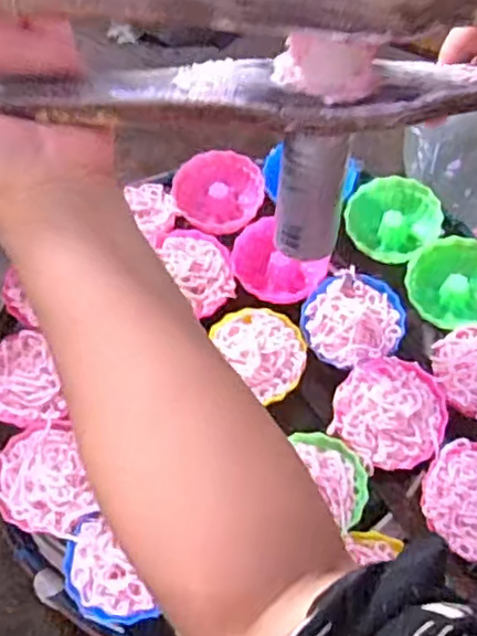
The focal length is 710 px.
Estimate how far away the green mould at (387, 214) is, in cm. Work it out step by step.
Edge pixels: (343, 220), (443, 220)
True size: about 6.7 cm
Size in the image = 443 - 343 = 100 px
Distance = focal length * true size / size in the image = 710 * 6.7 / 100 = 47.6 cm
